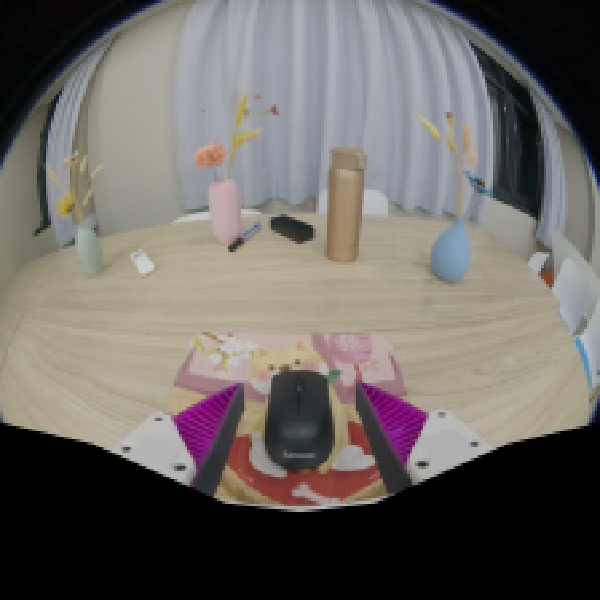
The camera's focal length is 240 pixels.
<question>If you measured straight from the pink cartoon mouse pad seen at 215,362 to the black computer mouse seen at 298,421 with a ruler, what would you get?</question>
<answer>13 cm.</answer>
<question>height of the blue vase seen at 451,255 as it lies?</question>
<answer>11 cm.</answer>
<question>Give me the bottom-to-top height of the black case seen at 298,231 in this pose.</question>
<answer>3 cm.</answer>
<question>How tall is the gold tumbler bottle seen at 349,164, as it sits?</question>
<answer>21 cm.</answer>
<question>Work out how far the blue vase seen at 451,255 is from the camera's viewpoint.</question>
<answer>36 cm.</answer>
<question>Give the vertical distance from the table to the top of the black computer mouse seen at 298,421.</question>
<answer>4 cm.</answer>
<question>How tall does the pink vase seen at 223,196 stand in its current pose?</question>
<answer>13 cm.</answer>
